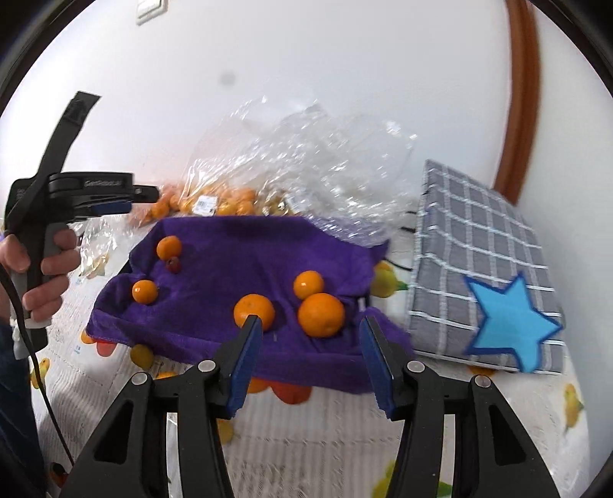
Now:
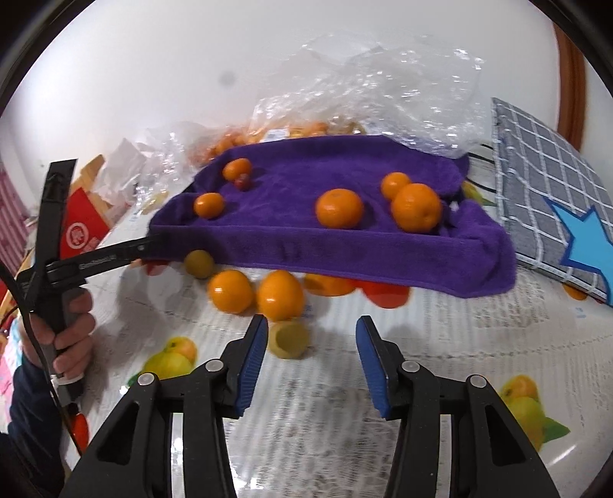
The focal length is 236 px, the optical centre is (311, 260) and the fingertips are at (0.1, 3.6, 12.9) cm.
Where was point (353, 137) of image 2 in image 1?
[276, 218]
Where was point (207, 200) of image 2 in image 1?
[143, 287]
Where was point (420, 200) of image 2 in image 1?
[322, 314]
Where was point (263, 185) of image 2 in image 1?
[192, 268]
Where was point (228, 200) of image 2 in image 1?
[161, 285]
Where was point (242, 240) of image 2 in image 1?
[174, 343]
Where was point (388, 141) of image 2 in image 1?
[308, 224]
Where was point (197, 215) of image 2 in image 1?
[135, 300]
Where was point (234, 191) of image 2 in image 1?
[167, 272]
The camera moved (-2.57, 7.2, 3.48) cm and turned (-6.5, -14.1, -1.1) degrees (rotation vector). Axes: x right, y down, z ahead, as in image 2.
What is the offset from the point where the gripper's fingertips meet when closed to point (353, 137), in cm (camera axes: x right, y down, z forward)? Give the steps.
Match in image 1: (276, 218)
Lens distortion: too large to triangulate
Depth by eye ≈ 28.9 cm
Right of the camera ≈ 5.9 cm
Down from the camera ≈ -17.0 cm
From the fingertips = (right, down, depth) - fingertips = (5.9, -17.0, 28.9) - (0.1, 3.6, 12.9) = (5.8, -20.6, 16.0) cm
Between the fingers? no
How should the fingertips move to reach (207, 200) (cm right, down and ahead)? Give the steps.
Match in image 1: (143, 287)
Lens distortion: too large to triangulate
Depth by eye ≈ 25.0 cm
Right of the camera ≈ -12.1 cm
Down from the camera ≈ -7.1 cm
From the fingertips = (right, down, depth) - fingertips = (-12.1, -7.1, 25.0) - (0.1, 3.6, 12.9) = (-12.2, -10.7, 12.1) cm
Between the fingers? no
